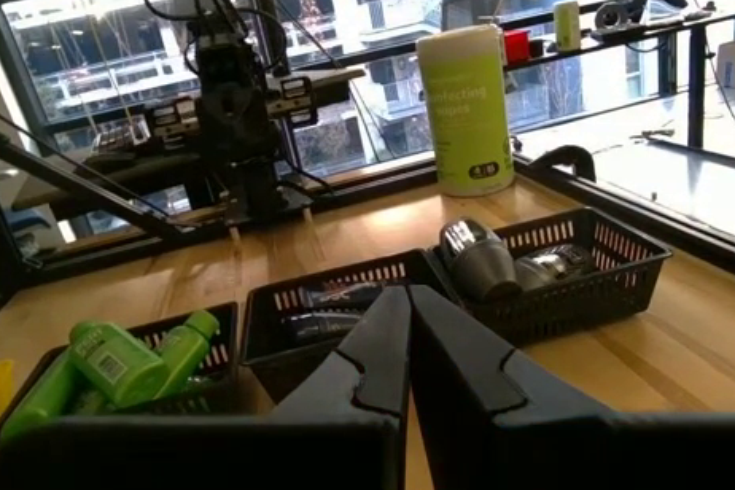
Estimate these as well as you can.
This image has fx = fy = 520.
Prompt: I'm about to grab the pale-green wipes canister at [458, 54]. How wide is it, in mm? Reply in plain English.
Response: To fit around the pale-green wipes canister at [458, 54], the fingers should spread 96 millimetres.

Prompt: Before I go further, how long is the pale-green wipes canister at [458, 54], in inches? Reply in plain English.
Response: Lengthwise, the pale-green wipes canister at [458, 54] comes in at around 8.3 inches.

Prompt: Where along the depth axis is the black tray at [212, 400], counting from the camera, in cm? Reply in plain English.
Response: The distance from the camera to the black tray at [212, 400] is 32.6 centimetres.

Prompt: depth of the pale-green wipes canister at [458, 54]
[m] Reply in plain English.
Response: The pale-green wipes canister at [458, 54] has a depth from the camera of 0.623 metres.

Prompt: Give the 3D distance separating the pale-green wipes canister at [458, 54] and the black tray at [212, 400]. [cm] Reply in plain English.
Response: A straight line from the pale-green wipes canister at [458, 54] to the black tray at [212, 400] would be 47.8 centimetres long.

